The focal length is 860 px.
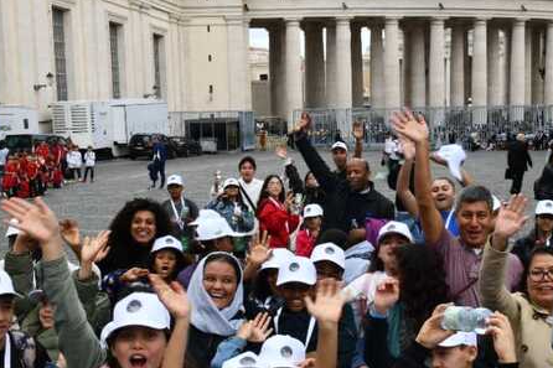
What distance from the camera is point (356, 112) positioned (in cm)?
6255

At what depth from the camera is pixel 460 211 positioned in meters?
5.40

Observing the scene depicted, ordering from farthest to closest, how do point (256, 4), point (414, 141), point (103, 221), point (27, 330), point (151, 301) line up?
point (256, 4) > point (103, 221) > point (414, 141) > point (27, 330) > point (151, 301)

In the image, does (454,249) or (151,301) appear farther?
(454,249)

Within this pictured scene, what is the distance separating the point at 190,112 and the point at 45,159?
1289 inches

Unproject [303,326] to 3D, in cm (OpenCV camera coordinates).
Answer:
(15, 79, 472)

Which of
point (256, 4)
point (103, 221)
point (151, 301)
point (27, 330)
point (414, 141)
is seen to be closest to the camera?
point (151, 301)

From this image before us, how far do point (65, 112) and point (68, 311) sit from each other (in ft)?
131

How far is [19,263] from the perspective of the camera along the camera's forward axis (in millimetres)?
5103

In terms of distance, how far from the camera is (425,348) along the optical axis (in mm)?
3797

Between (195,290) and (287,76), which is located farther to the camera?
(287,76)

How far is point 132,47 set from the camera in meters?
57.2

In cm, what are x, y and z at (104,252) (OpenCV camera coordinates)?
(-118, 48, 596)

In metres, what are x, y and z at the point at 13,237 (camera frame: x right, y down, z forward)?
(-1.63, 0.34, 5.38)

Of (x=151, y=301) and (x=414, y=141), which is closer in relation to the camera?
(x=151, y=301)

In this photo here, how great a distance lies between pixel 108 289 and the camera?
5.82m

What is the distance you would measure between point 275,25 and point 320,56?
6361 millimetres

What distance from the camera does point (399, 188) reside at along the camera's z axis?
26.0 feet

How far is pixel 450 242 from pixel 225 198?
4186mm

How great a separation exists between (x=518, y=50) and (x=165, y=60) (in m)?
28.8

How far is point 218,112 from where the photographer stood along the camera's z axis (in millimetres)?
63553

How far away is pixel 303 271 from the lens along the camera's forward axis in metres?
4.87

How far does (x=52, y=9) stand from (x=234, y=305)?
46317 mm
